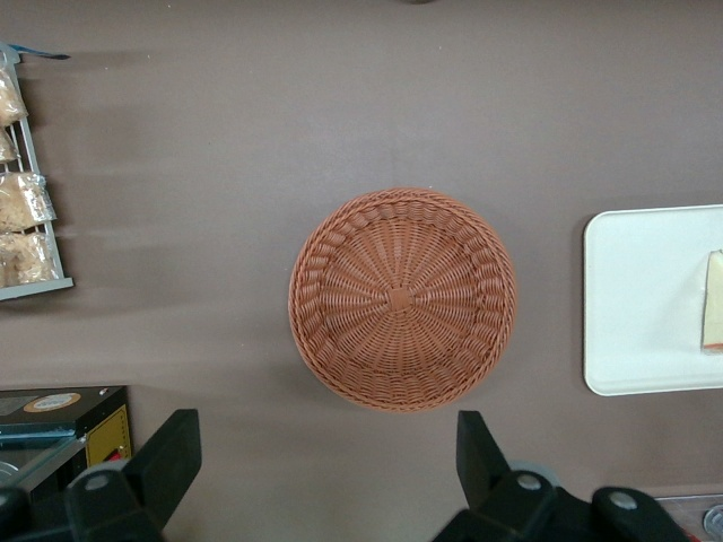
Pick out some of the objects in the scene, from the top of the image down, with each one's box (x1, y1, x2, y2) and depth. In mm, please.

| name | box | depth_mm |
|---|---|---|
| clear plastic food package | [0, 172, 55, 233] | 533 |
| round wicker basket | [289, 189, 516, 412] | 601 |
| white rectangular tray | [584, 204, 723, 395] | 614 |
| clear plastic food package | [0, 233, 59, 286] | 539 |
| clear plastic food package | [0, 248, 16, 288] | 529 |
| black and yellow box | [0, 386, 132, 501] | 494 |

